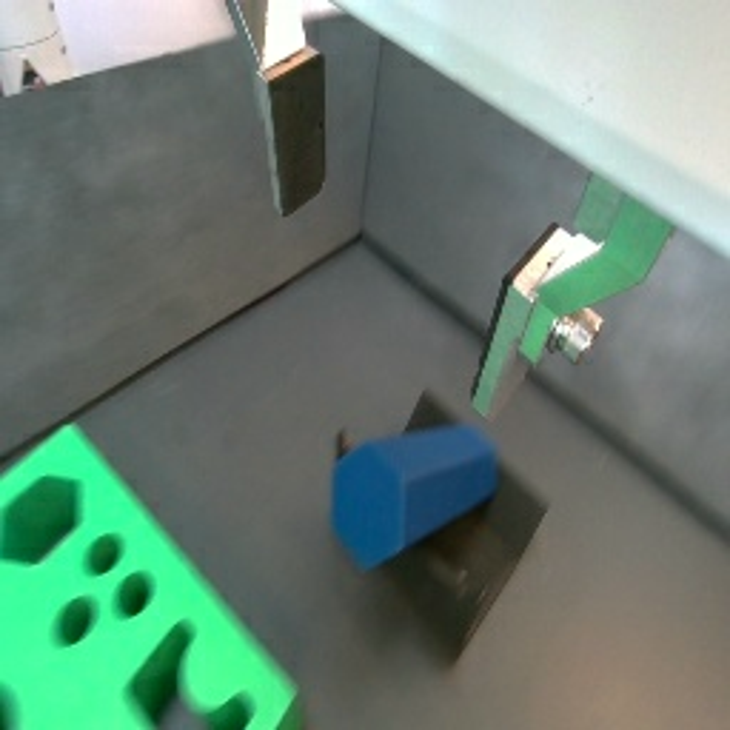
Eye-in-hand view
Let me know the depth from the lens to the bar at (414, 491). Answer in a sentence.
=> In camera coordinates, the bar at (414, 491) has a depth of 230 millimeters.
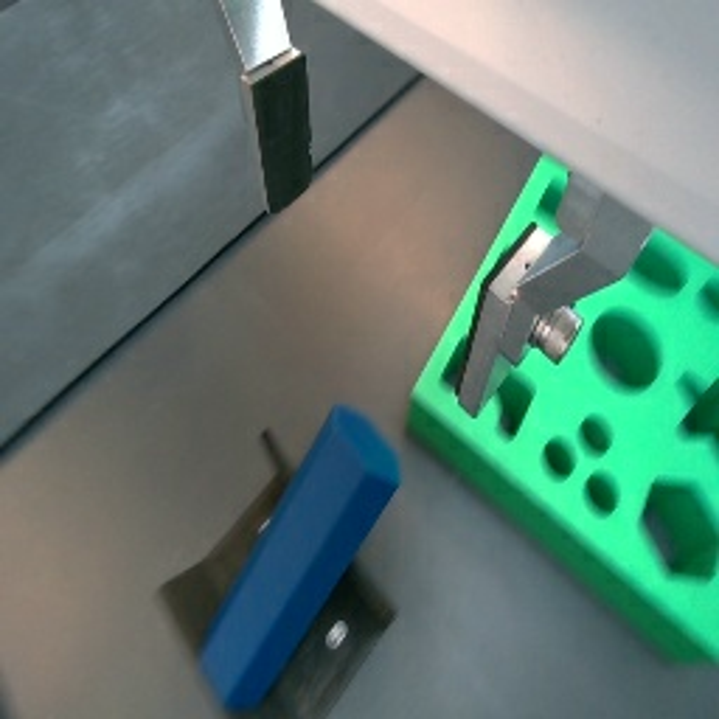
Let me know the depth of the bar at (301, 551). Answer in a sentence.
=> In camera coordinates, the bar at (301, 551) has a depth of 238 millimeters.
